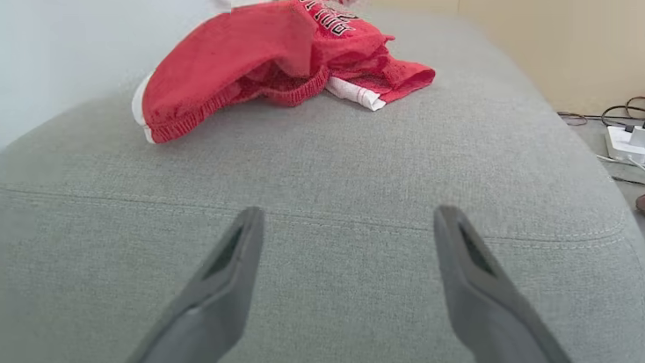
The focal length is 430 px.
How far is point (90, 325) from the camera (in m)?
0.30
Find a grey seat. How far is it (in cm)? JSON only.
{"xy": [99, 212], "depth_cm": 29.4}
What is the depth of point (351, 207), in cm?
29.0
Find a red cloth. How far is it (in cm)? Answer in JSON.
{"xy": [267, 51], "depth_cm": 30.1}
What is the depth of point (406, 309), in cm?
27.2
